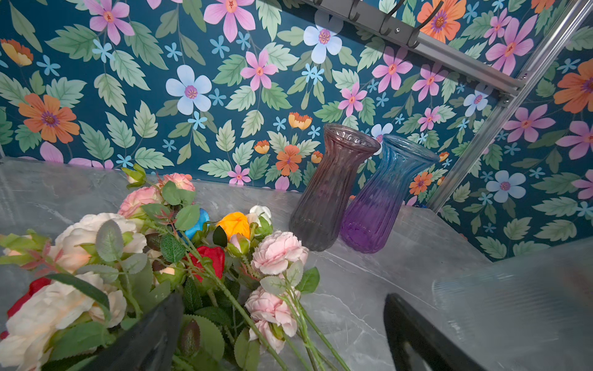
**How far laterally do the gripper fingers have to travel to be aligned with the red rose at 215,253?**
Best guess: 0.095 metres to the left.

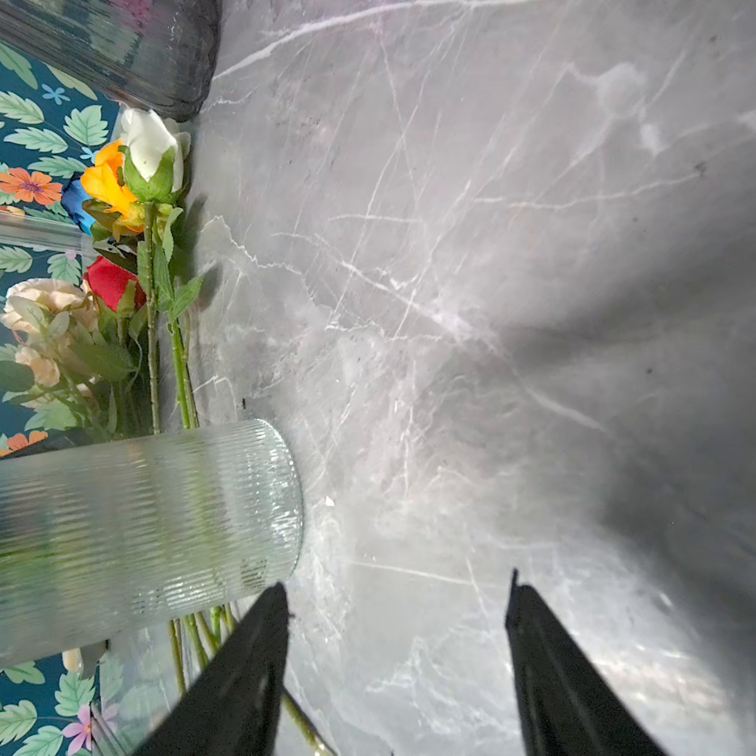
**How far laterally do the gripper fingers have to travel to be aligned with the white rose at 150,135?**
Best guess: 0.175 metres to the left.

